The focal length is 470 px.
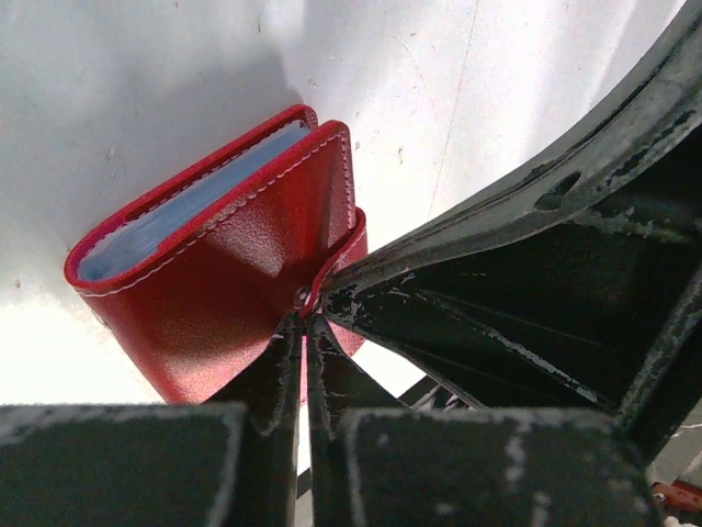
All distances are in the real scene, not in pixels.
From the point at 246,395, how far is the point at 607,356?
76mm

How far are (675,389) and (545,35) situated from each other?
178 millimetres

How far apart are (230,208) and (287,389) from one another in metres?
0.04

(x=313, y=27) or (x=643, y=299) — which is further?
(x=313, y=27)

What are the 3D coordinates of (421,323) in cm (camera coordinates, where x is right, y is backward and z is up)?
(1.8, -12.7, -1.6)

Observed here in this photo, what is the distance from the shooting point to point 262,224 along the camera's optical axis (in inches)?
4.57

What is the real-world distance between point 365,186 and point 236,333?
0.07 meters

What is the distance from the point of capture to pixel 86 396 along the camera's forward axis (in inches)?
4.86

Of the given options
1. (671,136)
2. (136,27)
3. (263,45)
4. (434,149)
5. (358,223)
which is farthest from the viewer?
(434,149)

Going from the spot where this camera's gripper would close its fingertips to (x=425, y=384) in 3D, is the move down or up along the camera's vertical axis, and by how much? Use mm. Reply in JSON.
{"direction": "down", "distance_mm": 65}

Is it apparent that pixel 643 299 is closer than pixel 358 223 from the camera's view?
Yes

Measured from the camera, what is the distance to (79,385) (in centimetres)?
12.0

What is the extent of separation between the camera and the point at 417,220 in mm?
210

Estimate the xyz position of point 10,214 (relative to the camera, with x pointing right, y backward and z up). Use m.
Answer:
(-0.067, -0.087, 0.010)

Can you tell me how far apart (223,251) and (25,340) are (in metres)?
0.05

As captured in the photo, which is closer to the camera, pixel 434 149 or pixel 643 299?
pixel 643 299

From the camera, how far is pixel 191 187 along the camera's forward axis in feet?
0.36

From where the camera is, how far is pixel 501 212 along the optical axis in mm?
99

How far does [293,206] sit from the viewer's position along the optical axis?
0.12 metres

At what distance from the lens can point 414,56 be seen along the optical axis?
6.03 inches

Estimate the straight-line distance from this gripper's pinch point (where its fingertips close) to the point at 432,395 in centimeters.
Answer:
21.9

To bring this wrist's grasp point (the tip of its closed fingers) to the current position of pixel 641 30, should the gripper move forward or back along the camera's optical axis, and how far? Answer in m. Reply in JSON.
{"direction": "forward", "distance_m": 0.145}

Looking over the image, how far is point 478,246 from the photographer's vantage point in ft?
0.33

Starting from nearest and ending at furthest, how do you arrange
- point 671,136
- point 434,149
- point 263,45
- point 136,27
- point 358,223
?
point 671,136
point 136,27
point 263,45
point 358,223
point 434,149

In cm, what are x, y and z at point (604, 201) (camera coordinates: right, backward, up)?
(4.1, -8.0, 1.0)

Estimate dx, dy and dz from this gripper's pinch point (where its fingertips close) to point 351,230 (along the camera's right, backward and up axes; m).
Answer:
(0.014, 0.000, 0.030)
